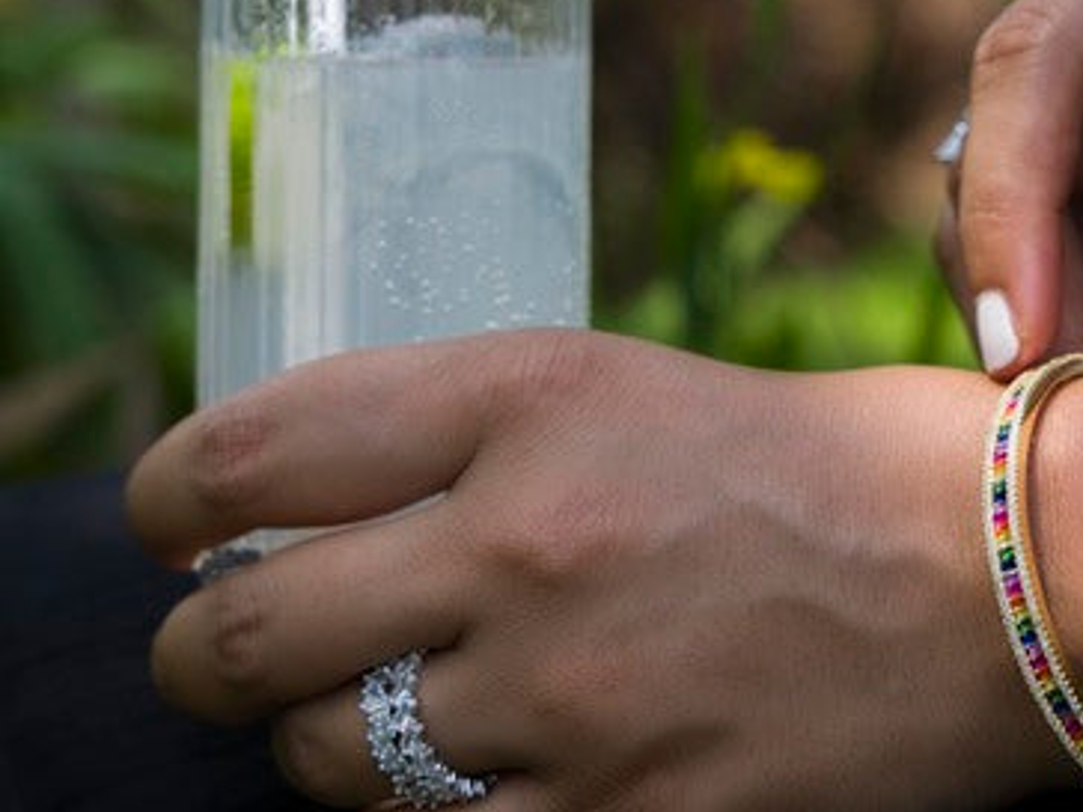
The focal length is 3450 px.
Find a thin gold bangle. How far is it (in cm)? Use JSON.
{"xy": [1024, 572], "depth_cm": 47.9}
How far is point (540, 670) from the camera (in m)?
0.47
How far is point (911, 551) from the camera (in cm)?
48.7
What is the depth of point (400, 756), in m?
0.48
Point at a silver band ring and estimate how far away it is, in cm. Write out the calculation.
Location: (412, 739)
Edges: (373, 670), (444, 804)
Size in pixels = sqrt((444 - 373)^2 + (804 - 670)^2) = 152 px
Physical size ≈ 2.1 cm
Depth = focal length * physical size / size in pixels = 3450 * 2.1 / 152 = 47.7 cm
